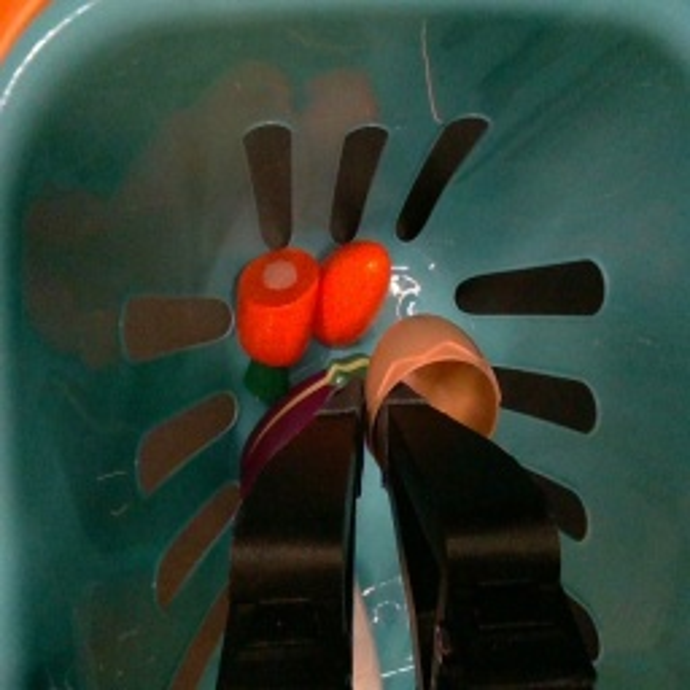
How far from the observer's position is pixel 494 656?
64mm

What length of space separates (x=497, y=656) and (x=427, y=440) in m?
0.04

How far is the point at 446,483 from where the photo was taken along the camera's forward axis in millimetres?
81

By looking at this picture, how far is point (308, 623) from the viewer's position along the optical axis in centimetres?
6.9

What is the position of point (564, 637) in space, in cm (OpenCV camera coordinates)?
(3.4, 3.5, 6.6)

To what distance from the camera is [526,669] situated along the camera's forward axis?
6.3cm

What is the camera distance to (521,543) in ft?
0.23

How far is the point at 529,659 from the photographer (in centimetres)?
6.4

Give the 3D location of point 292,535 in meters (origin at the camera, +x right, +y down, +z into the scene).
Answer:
(-0.009, 0.024, 0.072)

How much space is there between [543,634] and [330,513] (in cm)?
3.7

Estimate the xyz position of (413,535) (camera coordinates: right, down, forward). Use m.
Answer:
(0.018, 0.038, 0.112)

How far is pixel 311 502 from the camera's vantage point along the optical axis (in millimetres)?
77

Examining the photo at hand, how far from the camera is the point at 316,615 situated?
0.07m

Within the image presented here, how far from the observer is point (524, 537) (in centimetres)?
7.1
